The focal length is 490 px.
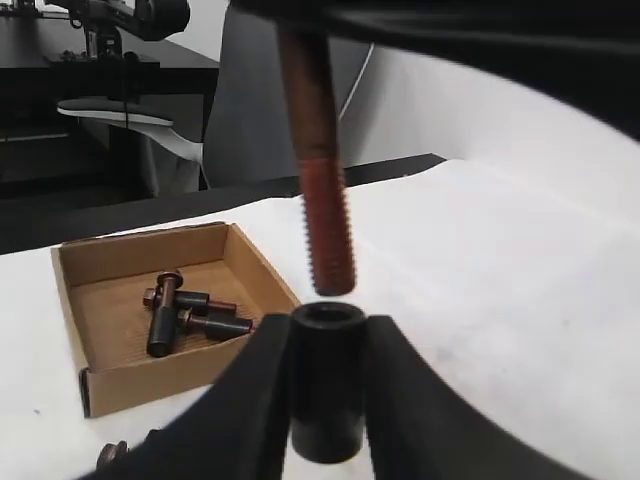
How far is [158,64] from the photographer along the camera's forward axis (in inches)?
51.74

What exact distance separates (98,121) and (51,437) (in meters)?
1.021

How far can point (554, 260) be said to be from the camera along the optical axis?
589 millimetres

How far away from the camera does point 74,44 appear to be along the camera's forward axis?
1.418 m

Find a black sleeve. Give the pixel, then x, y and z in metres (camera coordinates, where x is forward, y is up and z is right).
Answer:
(327, 380), at (0.104, -0.034, 0.001)

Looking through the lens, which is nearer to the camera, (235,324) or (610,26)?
(610,26)

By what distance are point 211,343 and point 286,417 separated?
0.970 ft

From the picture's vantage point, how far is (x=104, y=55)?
120.6 cm

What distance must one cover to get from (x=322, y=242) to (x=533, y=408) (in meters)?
0.342

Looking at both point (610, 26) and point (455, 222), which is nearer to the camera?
point (610, 26)

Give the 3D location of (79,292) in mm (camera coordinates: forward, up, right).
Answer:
(420, -62, -203)

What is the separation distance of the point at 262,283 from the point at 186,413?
0.350m

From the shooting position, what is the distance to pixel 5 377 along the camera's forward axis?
1.090 ft

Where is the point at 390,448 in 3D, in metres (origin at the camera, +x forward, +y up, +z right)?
(0.083, -0.039, 0.012)

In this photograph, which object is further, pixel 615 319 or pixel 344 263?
pixel 615 319

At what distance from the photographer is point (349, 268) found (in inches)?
3.94

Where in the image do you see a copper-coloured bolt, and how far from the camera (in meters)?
(318, 180), 0.097 meters

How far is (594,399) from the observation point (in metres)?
0.387

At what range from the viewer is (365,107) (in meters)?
1.045

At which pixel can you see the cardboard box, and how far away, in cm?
[101, 262], 43.1 cm
